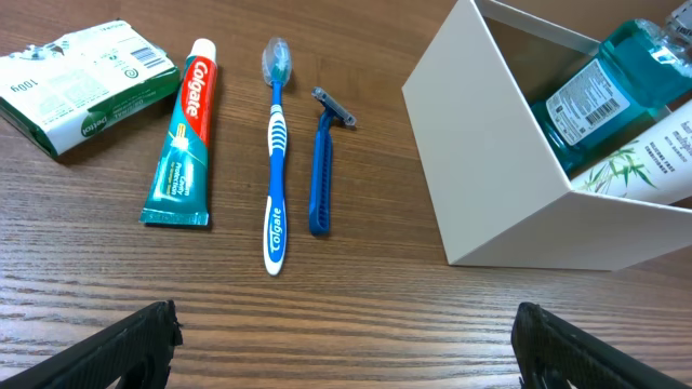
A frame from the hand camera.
(1) Which border of the frame, right or left, lies furthest from the green packet located at column 82, row 80?
Solution: right
(2) Seen from the camera, does reaching the blue mouthwash bottle located at column 635, row 77 from its right put the hand between the green packet located at column 82, row 80 and the blue mouthwash bottle located at column 635, row 77?
Solution: no
(3) In the camera image, does the white tube fail to be on the gripper's right?
Solution: no
(4) With a depth crop keeping only points farther than some threshold, which of the blue mouthwash bottle located at column 635, row 77 or the green packet located at column 82, row 80 could be kept while the other is removed?
Solution: the blue mouthwash bottle
(5) If the blue mouthwash bottle located at column 635, row 77 and the green packet located at column 82, row 80 were towed in a line straight toward the camera, would the green packet located at column 82, row 80 be in front?
Solution: yes
(6) To get the blue mouthwash bottle located at column 635, row 77 out of the picture by the longest sideways route, do I slide it left or right?
Solution: left
